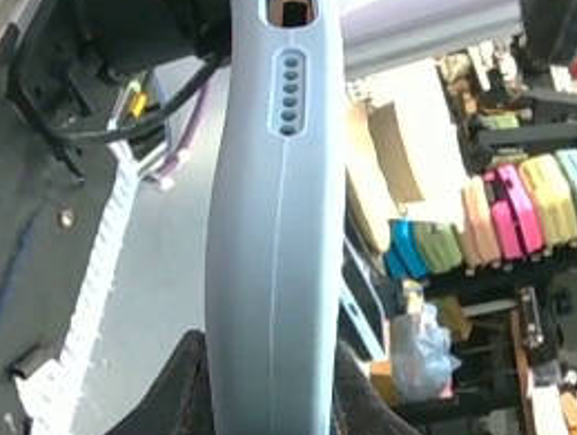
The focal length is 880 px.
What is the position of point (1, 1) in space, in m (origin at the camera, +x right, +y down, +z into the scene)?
(-0.145, -0.109, 0.442)

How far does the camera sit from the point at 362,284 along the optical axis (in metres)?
0.90

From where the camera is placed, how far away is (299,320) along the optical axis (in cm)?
8.1

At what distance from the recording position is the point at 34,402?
38.7 cm

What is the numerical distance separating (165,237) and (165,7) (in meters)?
0.15

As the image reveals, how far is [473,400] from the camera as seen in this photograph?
3335 mm

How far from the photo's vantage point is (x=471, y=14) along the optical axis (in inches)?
30.39

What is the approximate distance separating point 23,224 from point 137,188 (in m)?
0.13

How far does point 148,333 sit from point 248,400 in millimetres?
430

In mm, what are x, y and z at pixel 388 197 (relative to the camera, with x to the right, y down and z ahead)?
(107, -21, 941)

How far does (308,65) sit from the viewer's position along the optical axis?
0.300 ft

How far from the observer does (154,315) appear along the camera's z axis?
52.0 centimetres

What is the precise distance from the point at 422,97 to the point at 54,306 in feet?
2.51

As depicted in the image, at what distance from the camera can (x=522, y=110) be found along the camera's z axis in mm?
1479

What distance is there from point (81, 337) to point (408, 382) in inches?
116.24

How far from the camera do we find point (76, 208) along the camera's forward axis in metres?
0.46

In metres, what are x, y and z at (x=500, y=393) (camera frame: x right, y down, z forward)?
(0.805, 0.671, 3.314)
